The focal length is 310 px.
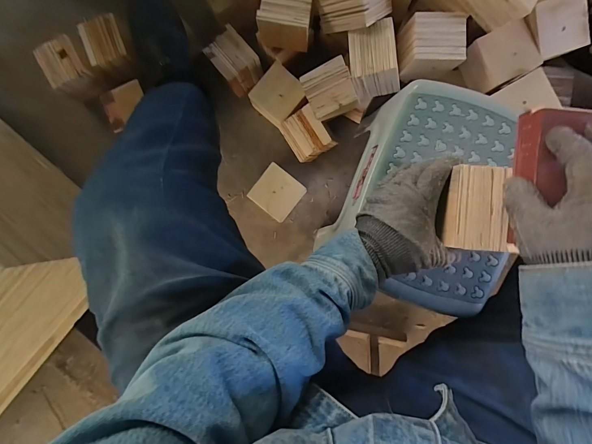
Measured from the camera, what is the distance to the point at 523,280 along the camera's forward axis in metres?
0.29

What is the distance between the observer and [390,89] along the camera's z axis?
60.9 centimetres

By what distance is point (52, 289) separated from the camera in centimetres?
52.3

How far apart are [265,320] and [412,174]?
244mm

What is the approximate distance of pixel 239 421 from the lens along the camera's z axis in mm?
228

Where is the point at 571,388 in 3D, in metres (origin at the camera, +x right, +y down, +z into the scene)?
(0.217, 0.131, 0.246)

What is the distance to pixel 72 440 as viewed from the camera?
194 millimetres

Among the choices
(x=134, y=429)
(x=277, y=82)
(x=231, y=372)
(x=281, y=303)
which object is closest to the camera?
(x=134, y=429)

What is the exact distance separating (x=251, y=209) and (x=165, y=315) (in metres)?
0.48

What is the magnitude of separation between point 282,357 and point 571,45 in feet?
2.44

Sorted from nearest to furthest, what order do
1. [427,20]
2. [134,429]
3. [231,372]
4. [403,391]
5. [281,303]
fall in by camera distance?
[134,429], [231,372], [281,303], [403,391], [427,20]

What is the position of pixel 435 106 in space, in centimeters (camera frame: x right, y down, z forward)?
(19.4, -16.0, 43.4)

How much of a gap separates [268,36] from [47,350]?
0.81 meters

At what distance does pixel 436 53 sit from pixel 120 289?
0.61 meters

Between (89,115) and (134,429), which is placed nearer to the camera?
(134,429)

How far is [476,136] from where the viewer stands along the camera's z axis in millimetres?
434

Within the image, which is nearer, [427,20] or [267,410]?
[267,410]

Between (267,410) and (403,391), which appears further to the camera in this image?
(403,391)

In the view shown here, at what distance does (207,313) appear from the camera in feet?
0.89

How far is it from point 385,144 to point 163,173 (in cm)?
29.5

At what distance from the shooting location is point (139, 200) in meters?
0.30

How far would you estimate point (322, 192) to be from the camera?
2.470ft

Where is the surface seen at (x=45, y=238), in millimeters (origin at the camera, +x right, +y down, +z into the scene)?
(-411, 26, 513)
